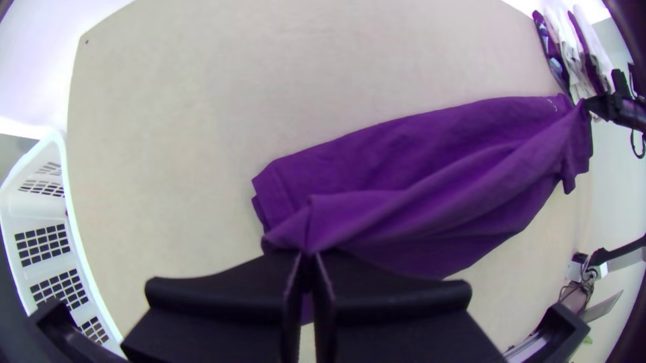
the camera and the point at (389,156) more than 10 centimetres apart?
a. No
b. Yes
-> b.
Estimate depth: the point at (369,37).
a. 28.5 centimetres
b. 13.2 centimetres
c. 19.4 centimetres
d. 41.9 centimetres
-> c.
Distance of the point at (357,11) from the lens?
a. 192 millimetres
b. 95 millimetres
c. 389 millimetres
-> a.
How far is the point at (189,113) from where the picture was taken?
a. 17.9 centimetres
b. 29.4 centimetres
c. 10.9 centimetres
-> a.
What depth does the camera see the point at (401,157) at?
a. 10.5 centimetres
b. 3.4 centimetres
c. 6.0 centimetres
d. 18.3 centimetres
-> d.
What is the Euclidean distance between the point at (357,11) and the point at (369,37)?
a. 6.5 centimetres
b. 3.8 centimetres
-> b.
